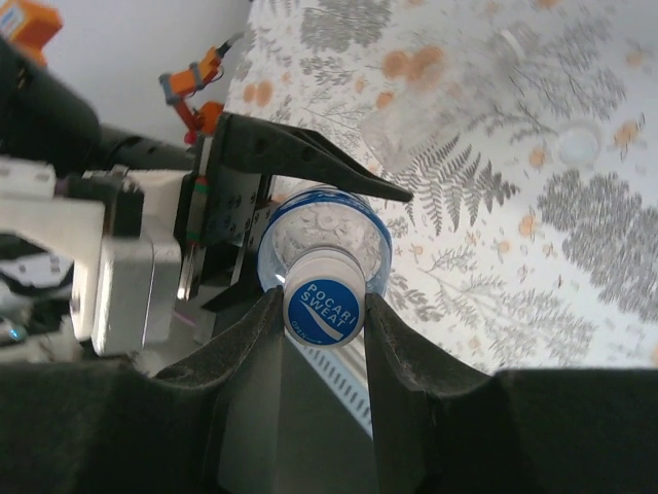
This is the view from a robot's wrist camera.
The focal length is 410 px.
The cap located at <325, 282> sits 1.4 centimetres from the gripper's fingertips.
